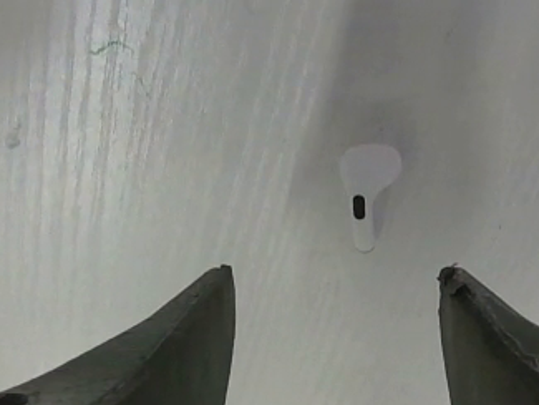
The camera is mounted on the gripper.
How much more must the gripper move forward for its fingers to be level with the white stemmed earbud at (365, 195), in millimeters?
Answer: approx. 33 mm
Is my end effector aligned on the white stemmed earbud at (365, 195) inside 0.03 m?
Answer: yes
